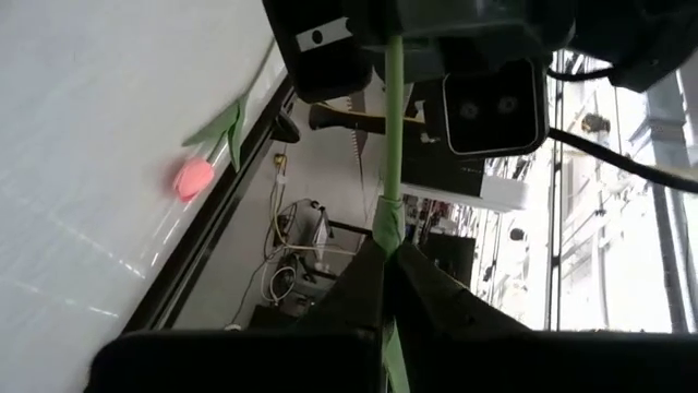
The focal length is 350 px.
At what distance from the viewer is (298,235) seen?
10.894 feet

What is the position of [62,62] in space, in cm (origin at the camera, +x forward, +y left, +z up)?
(24.2, 20.3, 9.4)

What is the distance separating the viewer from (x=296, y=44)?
7.12 inches

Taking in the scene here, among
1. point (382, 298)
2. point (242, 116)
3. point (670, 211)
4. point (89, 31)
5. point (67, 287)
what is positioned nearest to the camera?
point (382, 298)

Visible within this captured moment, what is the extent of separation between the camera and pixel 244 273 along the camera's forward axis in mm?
2496

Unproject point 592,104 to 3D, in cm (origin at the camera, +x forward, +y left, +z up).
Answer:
(389.9, -267.2, 105.0)

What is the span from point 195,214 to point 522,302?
12.795ft

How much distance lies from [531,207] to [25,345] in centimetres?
427.1

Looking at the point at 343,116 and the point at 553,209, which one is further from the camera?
the point at 553,209

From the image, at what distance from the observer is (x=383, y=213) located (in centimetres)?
10.6

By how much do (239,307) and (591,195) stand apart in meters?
3.537

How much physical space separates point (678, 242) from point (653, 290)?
0.422m

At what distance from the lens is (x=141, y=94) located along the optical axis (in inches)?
12.16

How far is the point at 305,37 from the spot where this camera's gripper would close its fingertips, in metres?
0.126

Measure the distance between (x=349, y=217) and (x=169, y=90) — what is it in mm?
4701

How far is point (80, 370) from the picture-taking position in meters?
0.310

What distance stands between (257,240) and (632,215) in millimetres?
3272

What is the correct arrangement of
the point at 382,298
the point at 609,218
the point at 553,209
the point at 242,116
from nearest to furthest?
the point at 382,298 → the point at 242,116 → the point at 609,218 → the point at 553,209

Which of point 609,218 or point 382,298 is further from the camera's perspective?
point 609,218

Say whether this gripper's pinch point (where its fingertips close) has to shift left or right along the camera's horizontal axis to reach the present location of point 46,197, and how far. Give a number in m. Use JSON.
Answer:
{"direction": "left", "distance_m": 0.233}

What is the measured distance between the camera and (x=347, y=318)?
6.2 cm

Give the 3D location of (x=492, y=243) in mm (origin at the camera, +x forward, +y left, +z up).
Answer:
(3893, -1533, -509)

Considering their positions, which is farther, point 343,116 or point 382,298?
point 343,116

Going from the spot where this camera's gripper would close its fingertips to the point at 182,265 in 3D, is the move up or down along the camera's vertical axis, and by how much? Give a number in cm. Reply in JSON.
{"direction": "down", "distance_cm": 5.7}

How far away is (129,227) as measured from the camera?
32.7 cm

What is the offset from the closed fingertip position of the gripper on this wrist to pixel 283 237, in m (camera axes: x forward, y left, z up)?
(2.892, 0.617, -0.317)

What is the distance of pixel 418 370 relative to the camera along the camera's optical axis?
0.239 ft
